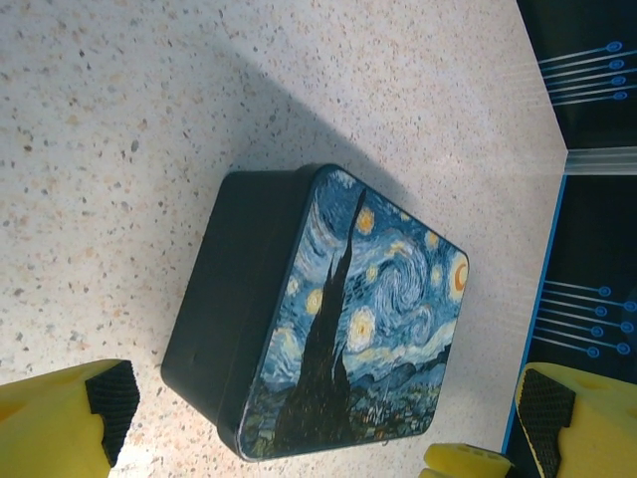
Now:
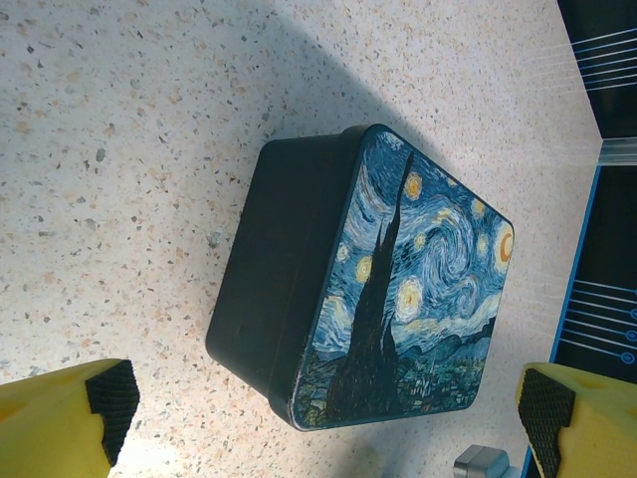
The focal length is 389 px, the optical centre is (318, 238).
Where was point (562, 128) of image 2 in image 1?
[531, 139]
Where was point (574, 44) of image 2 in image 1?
[540, 63]
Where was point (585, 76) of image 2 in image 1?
[551, 91]
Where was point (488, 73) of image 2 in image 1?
[464, 86]
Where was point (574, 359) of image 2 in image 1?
[549, 356]
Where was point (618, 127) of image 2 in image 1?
[581, 139]
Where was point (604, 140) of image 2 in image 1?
[569, 151]
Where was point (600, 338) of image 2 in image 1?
[568, 334]
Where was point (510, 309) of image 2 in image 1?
[486, 304]
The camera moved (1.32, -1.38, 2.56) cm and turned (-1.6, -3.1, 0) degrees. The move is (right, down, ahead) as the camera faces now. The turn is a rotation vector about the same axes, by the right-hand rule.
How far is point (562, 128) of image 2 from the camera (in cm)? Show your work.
Match in image 1: (531, 139)
Lens distortion: small
Without the rotation = (531, 139) rotated by (1.6, 3.1, 0) degrees = (561, 124)
Disparity in y = 124 - 128 = -4 px, too small to triangulate
Depth by eye ~ 54.5 cm
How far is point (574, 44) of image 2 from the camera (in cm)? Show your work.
Match in image 1: (540, 63)
Lens distortion: small
Without the rotation = (540, 63) rotated by (1.6, 3.1, 0) degrees = (572, 44)
Disparity in x = 572 - 574 = -2 px, too small to triangulate
Depth by eye ~ 56.2 cm
